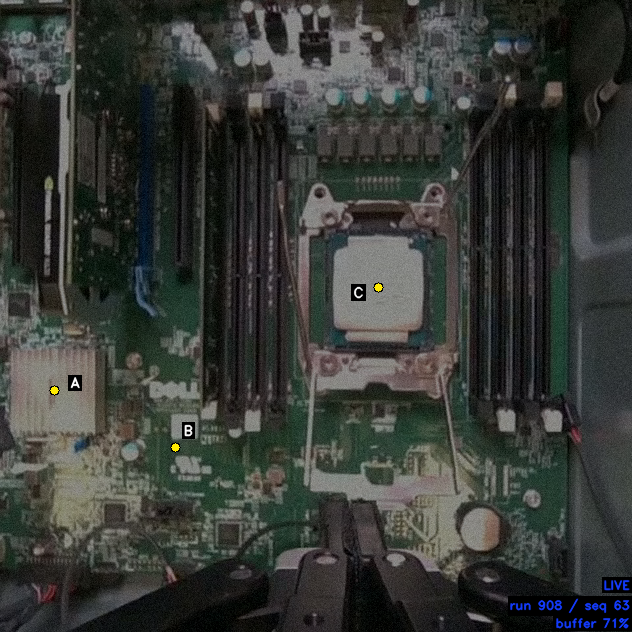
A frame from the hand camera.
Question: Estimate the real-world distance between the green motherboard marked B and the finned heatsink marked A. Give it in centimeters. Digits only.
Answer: 6.5

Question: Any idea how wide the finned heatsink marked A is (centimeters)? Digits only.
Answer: 4.5

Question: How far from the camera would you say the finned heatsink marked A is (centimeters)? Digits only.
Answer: 25.2

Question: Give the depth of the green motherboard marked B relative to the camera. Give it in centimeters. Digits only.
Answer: 25.9

